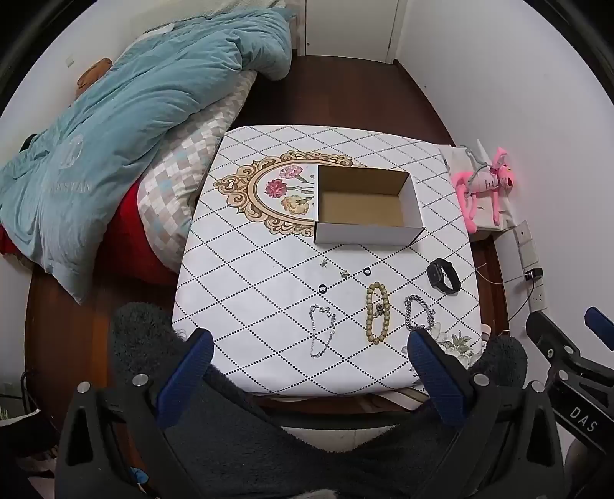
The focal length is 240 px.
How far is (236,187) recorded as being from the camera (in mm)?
444

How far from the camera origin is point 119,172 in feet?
1.095

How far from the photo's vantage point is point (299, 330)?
34.9cm

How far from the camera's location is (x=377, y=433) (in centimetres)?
29.7

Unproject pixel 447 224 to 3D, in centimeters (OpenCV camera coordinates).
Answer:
(28.5, -7.5, 42.4)

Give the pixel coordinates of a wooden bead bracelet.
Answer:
[378, 317]

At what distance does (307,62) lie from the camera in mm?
1525

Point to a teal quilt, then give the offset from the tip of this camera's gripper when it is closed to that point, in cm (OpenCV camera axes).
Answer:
(127,127), offset (-37.7, -31.1, 18.6)

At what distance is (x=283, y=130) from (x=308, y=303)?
1.367 feet

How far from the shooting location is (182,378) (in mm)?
73

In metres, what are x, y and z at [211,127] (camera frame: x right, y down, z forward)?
(-0.256, -0.348, 0.504)

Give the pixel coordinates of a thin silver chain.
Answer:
[321,330]

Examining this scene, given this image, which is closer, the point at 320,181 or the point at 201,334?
the point at 201,334

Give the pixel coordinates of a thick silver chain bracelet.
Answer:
(417, 313)

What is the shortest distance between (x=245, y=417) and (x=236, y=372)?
8.3 cm

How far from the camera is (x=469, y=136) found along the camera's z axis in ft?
2.888

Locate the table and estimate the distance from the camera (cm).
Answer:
(269, 307), 36.0 cm

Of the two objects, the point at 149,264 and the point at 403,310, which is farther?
the point at 149,264

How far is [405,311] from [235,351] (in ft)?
0.921

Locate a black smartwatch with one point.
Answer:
(444,276)

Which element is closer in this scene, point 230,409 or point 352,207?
point 230,409

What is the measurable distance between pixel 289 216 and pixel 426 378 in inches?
14.60

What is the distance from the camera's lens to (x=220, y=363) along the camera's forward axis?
1.061ft
